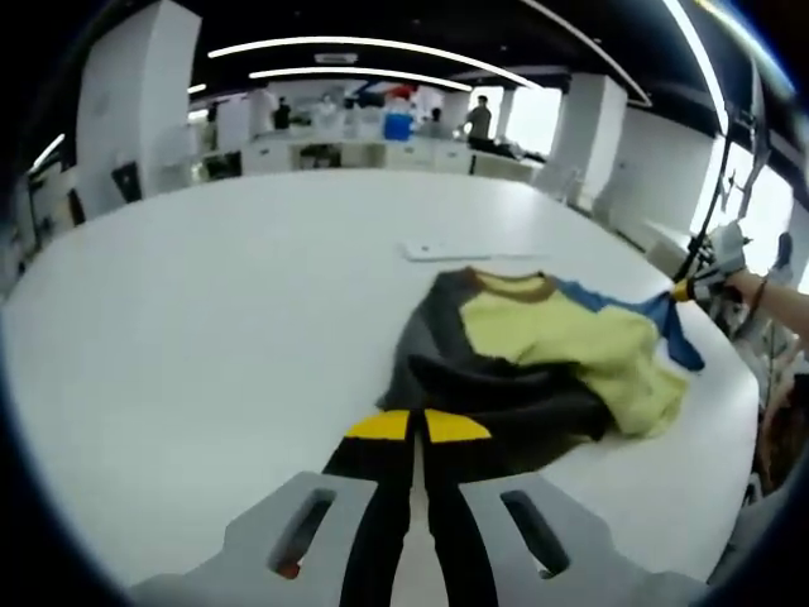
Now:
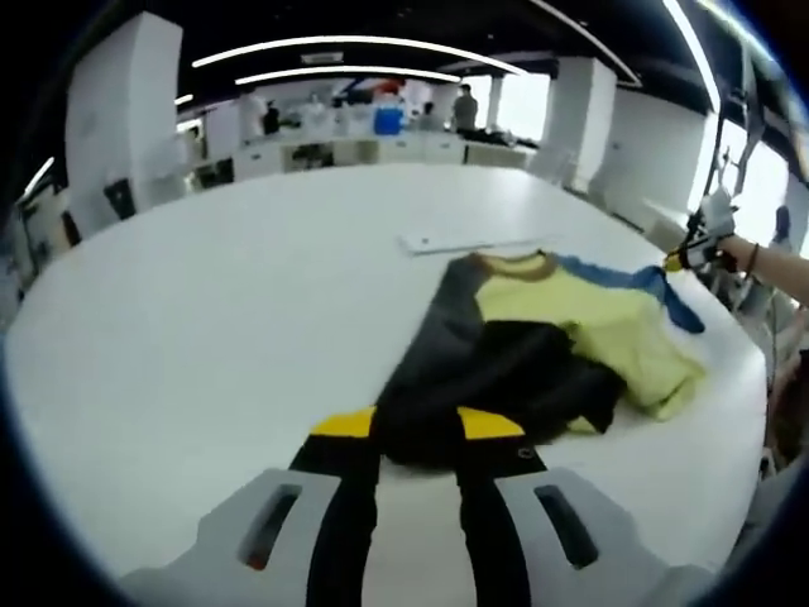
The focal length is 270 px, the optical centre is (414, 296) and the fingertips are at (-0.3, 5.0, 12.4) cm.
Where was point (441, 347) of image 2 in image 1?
[423, 355]
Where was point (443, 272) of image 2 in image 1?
[430, 284]
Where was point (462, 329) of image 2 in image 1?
[444, 341]
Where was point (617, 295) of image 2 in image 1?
[614, 317]
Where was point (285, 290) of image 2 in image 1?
[283, 288]
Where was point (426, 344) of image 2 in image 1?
[408, 351]
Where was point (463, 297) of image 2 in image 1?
[447, 311]
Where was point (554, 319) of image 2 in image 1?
[546, 340]
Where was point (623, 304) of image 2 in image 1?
[617, 327]
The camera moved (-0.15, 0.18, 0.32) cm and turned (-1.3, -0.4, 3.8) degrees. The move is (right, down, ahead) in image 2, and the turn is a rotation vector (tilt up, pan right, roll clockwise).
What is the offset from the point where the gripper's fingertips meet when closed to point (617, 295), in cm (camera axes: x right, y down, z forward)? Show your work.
In image 1: (614, 317)
Lens distortion: too large to triangulate
Estimated depth ≈ 20.2 cm
Right of the camera ≈ 19.3 cm
Down from the camera ≈ -0.1 cm
Offset = (right, down, depth) - fingertips = (19.3, -0.1, 20.2) - (-0.3, 5.0, 12.4) = (19.6, -5.1, 7.8) cm
Between the fingers? no
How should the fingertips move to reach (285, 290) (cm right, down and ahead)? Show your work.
In image 1: (283, 288)
Lens distortion: small
With the camera's turn undone = (283, 288) rotated by (1.3, 0.4, -3.8) degrees = (285, 291)
Disparity in y = 291 - 290 = 1 px, too small to triangulate
Estimated depth ≈ 27.0 cm
Right of the camera ≈ -14.1 cm
Down from the camera ≈ -0.7 cm
Offset = (right, down, depth) - fingertips = (-14.1, -0.7, 27.0) - (-0.3, 5.0, 12.4) = (-13.8, -5.7, 14.6) cm
Between the fingers? no
